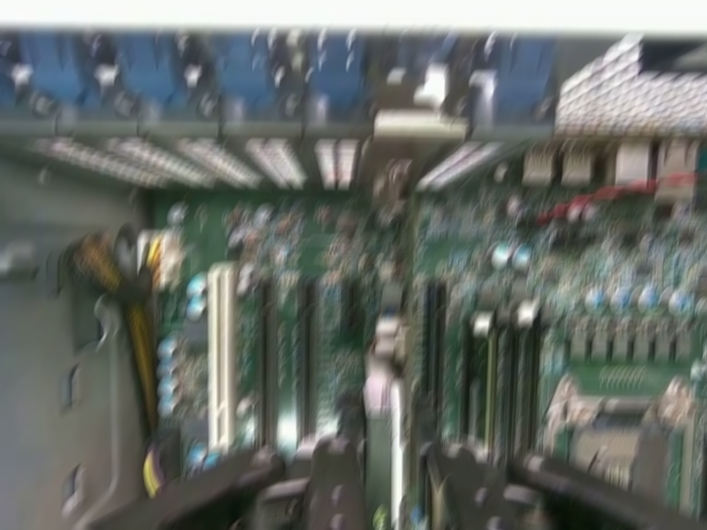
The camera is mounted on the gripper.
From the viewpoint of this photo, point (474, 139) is twelve centimetres away.
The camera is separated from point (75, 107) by eleven centimetres.
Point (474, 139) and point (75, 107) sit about ten centimetres from each other.
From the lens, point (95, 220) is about eighteen centimetres away.
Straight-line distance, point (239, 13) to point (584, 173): eighteen centimetres.
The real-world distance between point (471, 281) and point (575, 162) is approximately seven centimetres.
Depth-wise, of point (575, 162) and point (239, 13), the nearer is point (239, 13).
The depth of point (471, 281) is twenty-two centimetres.
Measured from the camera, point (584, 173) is twenty-one centimetres away.
